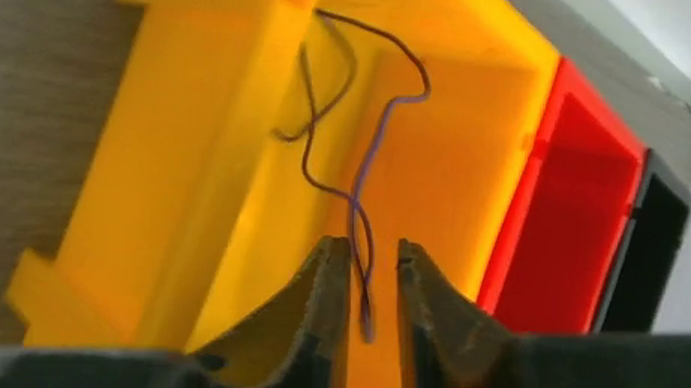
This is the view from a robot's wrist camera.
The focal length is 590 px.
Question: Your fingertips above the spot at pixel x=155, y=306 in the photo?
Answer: Yes.

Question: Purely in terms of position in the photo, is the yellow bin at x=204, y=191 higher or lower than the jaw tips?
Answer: Higher.

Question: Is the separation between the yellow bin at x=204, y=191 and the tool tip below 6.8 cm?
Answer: Yes.

